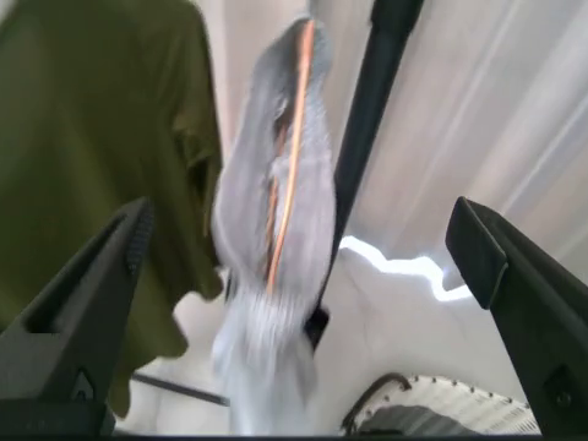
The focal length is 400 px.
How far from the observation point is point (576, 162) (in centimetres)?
95.7

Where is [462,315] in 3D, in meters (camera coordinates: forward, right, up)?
(1.347, 0.562, -0.318)

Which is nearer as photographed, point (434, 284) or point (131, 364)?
point (131, 364)

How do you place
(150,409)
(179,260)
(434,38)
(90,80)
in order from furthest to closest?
(150,409), (434,38), (179,260), (90,80)

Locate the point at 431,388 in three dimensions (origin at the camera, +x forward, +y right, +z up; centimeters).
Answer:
(71.6, 24.6, -30.1)

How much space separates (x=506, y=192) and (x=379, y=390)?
0.710m

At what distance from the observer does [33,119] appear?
30.6cm

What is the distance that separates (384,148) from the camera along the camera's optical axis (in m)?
1.084

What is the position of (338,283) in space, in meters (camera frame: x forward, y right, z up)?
(1.362, 0.152, -0.215)

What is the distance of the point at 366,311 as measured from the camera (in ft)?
4.310

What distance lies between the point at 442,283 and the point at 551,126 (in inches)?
25.69

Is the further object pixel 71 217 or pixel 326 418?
pixel 326 418

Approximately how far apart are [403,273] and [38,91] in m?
1.299

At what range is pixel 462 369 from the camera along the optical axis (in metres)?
1.245

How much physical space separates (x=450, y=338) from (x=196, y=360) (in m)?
0.803

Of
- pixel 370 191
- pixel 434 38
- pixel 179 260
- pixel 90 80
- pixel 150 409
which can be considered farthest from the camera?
pixel 370 191

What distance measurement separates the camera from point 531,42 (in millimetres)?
797

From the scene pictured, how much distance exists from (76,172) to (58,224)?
0.062m

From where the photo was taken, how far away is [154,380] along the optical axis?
41.67 inches

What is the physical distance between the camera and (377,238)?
1.384 meters

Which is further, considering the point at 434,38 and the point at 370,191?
the point at 370,191

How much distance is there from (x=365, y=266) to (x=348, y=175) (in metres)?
1.135

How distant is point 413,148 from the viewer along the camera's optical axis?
1.063m
